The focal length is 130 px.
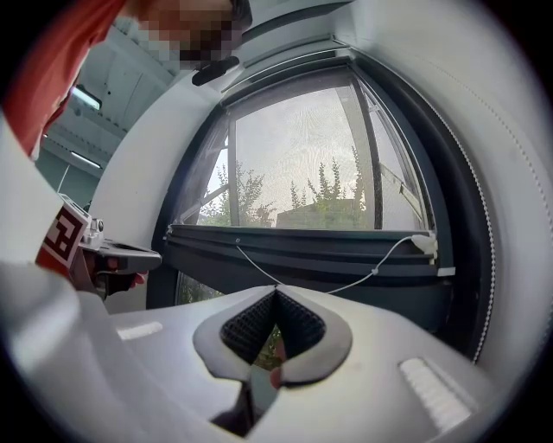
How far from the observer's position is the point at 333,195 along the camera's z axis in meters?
0.49

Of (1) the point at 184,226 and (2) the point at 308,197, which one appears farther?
(2) the point at 308,197

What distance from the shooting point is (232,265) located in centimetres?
23.2

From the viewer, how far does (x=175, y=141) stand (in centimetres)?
41.9

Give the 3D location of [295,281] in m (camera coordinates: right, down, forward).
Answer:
(0.029, 0.085, 0.175)

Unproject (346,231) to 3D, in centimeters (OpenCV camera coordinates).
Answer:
(9.6, 1.4, 16.4)

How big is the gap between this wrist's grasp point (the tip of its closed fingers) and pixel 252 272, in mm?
113

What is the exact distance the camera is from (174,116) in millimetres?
382

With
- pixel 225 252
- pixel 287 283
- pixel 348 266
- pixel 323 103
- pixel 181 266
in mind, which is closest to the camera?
pixel 348 266

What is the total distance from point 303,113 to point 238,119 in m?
0.40

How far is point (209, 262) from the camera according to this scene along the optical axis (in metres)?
0.26

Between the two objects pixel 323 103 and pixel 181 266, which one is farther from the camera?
pixel 323 103

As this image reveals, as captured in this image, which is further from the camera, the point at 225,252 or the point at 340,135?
the point at 340,135

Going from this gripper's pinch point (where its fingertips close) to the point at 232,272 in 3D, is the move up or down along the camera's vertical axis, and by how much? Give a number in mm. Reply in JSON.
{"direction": "down", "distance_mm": 43}

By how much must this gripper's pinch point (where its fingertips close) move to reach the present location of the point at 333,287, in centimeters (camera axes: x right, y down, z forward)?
(8.3, 3.3, 4.6)

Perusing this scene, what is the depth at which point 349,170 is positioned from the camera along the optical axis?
1.490ft

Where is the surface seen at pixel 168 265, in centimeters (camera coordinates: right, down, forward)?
(-39.2, 16.1, 39.4)

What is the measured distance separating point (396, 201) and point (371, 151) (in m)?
0.20

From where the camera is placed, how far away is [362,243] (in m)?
0.15

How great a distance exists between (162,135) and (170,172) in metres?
0.16

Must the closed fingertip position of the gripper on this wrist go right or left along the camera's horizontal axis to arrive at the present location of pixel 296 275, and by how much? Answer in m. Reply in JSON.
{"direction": "right", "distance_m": 0.038}

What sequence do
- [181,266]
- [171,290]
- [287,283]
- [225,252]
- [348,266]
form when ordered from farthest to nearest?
1. [171,290]
2. [181,266]
3. [225,252]
4. [287,283]
5. [348,266]

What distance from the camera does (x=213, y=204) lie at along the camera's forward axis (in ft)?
2.00

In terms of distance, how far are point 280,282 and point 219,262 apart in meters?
0.14

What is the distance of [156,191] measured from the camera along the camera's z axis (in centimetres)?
38.0

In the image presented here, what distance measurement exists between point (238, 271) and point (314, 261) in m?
0.14

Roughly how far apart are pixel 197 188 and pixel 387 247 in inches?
25.48
